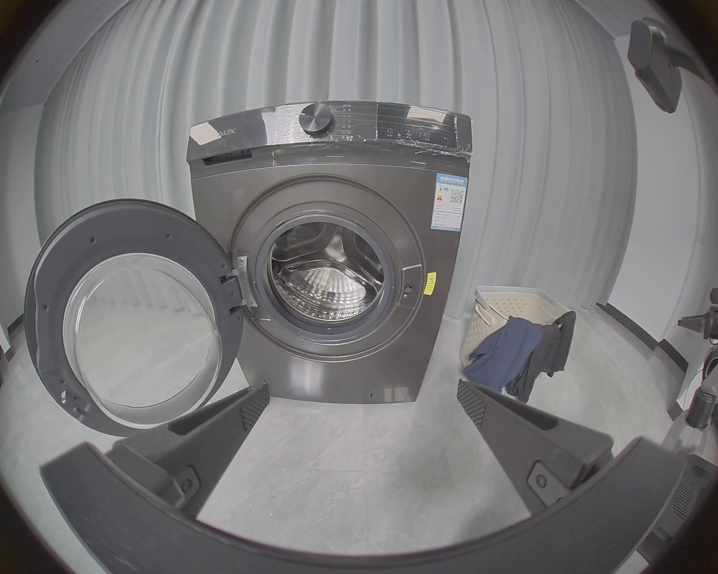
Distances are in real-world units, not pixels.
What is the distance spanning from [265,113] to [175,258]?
31.1 cm

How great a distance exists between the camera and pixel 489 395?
0.072m

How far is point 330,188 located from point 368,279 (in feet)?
1.459

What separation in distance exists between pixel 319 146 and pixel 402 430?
0.791 meters

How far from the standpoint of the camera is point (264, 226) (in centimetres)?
39.3

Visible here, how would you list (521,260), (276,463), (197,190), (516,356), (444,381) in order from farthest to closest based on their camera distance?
(521,260) > (444,381) > (516,356) > (276,463) > (197,190)

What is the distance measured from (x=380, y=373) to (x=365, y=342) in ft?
0.422

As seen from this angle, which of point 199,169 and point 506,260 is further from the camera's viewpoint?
point 506,260

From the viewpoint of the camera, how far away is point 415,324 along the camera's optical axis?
0.486 meters

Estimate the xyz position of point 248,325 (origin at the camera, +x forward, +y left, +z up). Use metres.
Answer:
(0.495, 0.296, -0.103)

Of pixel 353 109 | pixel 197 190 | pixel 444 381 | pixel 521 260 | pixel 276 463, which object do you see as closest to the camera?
pixel 353 109

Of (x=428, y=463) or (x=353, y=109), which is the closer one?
(x=353, y=109)

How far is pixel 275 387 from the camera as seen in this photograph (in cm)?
61.0

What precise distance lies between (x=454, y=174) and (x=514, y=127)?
87.9cm

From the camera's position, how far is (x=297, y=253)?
72.0cm

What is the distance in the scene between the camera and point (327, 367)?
0.555 meters

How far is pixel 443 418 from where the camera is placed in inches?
23.46

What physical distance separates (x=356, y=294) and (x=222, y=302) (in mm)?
495

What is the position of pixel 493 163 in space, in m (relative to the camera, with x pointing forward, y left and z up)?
(0.733, -0.624, 0.571)

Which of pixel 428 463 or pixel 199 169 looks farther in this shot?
pixel 428 463

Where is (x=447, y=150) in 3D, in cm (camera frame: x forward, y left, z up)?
(30.5, -16.2, 24.9)

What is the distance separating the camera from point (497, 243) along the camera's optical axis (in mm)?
942

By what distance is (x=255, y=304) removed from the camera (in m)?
0.473
